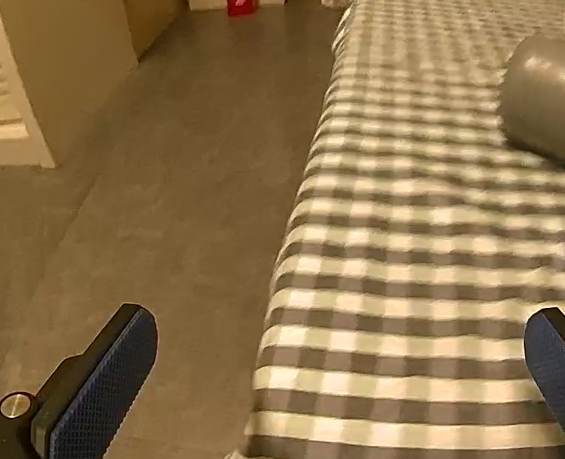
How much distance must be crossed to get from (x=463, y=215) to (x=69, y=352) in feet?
2.532

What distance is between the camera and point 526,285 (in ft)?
0.586

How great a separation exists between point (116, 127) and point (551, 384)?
134.7 cm

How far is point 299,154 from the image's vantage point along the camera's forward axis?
1098 mm

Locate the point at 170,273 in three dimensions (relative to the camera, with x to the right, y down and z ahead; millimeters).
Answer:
(-221, 89, 875)

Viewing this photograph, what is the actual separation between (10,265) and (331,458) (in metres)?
1.010

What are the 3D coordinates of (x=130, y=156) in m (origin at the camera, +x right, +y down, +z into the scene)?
(-0.410, -0.185, 1.154)

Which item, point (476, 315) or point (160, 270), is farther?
point (160, 270)

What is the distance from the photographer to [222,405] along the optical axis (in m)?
0.682

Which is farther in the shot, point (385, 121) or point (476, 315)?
point (385, 121)

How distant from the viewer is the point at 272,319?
18.8cm

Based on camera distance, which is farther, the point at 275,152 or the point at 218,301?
the point at 275,152

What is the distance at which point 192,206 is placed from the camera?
1.001 m

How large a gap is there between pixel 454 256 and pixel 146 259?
79.4cm

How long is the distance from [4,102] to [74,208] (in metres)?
0.394

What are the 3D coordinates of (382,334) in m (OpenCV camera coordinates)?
(0.039, 0.042, 0.174)

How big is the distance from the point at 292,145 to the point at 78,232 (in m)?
0.566

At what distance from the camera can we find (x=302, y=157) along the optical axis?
1.092 metres

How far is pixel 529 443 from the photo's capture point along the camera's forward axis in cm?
13.1

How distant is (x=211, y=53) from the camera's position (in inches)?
61.61

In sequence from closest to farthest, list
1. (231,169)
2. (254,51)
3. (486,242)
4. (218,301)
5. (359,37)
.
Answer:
(486,242), (359,37), (218,301), (231,169), (254,51)

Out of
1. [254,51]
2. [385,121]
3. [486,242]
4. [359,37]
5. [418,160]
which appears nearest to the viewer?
[486,242]

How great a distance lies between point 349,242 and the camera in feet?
0.689
